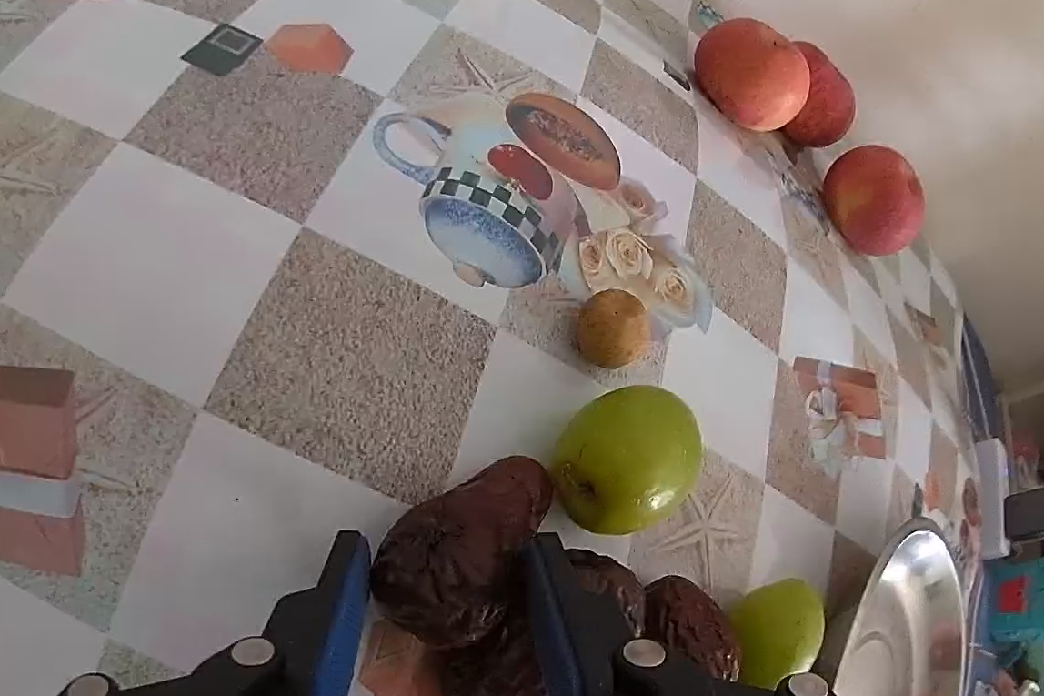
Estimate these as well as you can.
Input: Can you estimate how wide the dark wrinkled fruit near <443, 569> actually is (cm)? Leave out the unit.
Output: 2.8
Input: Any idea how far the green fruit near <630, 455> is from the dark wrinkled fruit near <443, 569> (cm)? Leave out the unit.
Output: 5.4
